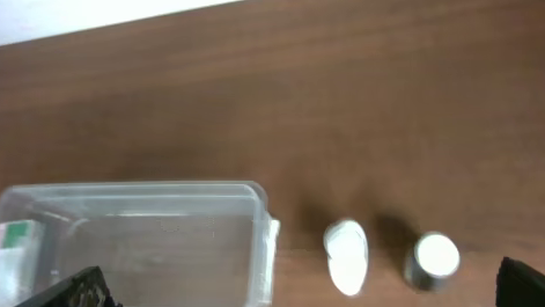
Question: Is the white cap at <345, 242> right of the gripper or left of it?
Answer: Right

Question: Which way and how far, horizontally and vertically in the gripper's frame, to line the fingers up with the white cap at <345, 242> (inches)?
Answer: 1.8 in right, then 4.9 in down

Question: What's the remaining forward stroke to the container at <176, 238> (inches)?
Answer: 12.2 in

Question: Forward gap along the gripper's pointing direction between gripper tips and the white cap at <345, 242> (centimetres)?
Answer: 17.6 cm

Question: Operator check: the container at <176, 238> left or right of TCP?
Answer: Left

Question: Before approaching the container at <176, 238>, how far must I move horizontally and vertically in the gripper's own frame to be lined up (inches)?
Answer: 5.6 in left, then 8.9 in down

